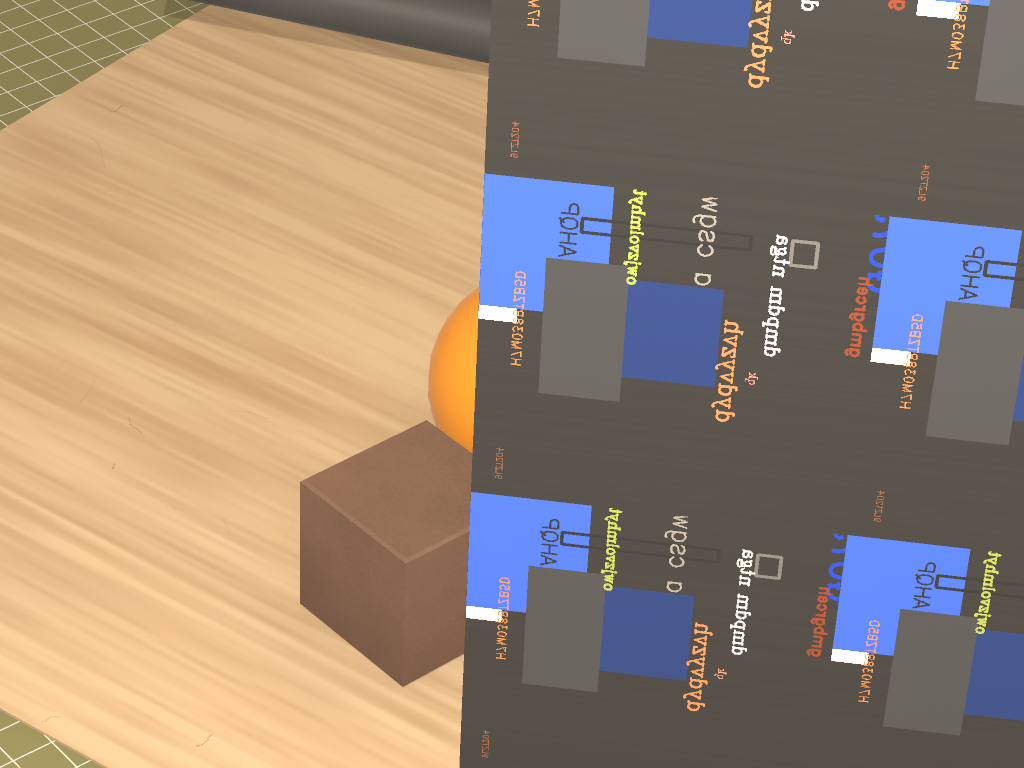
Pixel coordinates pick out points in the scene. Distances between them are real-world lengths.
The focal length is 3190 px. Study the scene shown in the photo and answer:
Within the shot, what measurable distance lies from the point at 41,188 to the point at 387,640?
10.25 inches

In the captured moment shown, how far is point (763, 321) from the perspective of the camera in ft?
2.126

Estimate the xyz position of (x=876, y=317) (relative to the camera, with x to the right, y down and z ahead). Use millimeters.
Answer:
(74, -13, 644)

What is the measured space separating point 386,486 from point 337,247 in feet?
0.602

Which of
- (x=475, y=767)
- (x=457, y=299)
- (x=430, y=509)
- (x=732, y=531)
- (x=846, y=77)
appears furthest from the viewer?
(x=457, y=299)

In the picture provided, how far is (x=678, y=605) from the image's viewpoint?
695mm

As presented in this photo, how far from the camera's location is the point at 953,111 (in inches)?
24.16

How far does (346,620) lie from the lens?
850 mm

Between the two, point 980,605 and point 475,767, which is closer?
point 980,605

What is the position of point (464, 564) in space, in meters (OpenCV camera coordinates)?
(-0.012, 0.047, 0.833)

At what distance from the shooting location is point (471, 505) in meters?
0.686

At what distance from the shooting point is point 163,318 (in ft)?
3.192

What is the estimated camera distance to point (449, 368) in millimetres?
883

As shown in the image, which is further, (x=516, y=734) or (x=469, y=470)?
(x=469, y=470)

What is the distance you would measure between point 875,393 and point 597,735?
115 mm

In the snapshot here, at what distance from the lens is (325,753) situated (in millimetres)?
820

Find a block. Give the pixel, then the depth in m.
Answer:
(391, 550), 0.819 m

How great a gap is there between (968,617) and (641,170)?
130mm
